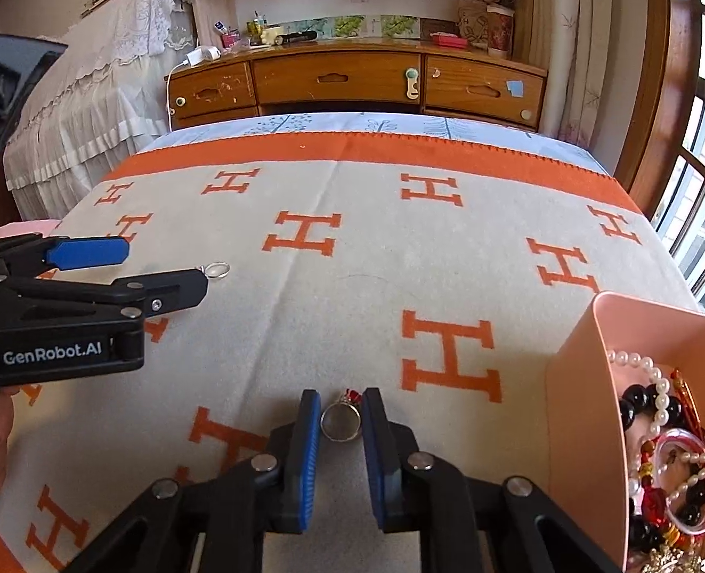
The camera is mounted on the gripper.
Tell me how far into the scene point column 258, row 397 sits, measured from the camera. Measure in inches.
Somewhere near 5.1 in.
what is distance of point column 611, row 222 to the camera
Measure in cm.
Somewhere near 22.1 cm.
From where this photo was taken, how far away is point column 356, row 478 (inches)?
I'd estimate 4.2 in.
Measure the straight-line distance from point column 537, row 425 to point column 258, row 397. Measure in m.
Approximately 0.122 m.
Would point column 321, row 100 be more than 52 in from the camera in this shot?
No.
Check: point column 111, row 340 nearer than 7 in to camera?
Yes.
